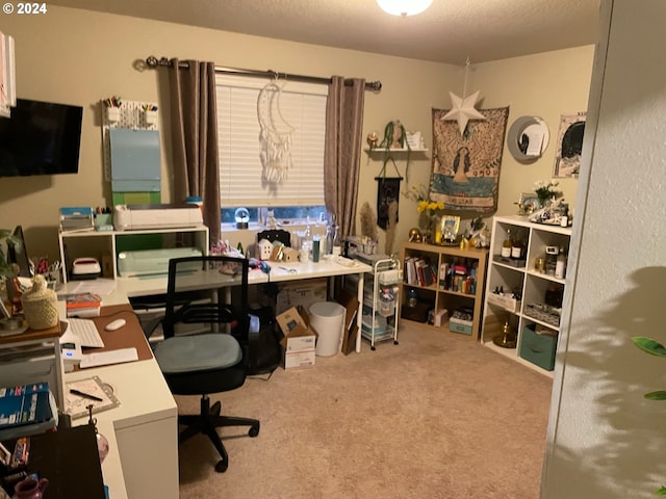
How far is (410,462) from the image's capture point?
2.37 m

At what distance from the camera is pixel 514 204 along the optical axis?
158 inches

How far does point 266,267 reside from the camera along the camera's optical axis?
3305mm

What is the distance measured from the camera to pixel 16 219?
9.64 feet

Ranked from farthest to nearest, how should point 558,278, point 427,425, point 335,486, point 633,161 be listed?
1. point 558,278
2. point 427,425
3. point 335,486
4. point 633,161

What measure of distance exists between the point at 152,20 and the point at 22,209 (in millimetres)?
1498

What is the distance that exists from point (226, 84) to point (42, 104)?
1202 mm

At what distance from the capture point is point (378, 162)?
4.14 meters

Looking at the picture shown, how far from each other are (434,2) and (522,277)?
230 cm

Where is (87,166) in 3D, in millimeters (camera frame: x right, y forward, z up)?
(-1644, 3086, 555)

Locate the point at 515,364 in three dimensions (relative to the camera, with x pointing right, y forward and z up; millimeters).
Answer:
(1385, 3490, -872)

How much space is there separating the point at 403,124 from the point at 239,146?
1515 mm

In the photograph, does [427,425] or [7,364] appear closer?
[7,364]

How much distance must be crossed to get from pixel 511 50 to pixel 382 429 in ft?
9.79

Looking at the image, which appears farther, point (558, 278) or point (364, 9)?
point (558, 278)

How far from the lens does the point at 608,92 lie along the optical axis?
3.13ft

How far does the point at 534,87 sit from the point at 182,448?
3611mm

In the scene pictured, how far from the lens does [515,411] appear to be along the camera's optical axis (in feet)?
9.37

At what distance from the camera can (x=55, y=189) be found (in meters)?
3.03

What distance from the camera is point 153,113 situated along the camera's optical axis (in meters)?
3.14

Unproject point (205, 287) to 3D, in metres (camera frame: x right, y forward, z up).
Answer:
(-0.76, 2.73, -0.23)

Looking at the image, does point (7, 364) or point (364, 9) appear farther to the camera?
point (364, 9)

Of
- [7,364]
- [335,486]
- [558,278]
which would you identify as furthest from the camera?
[558,278]
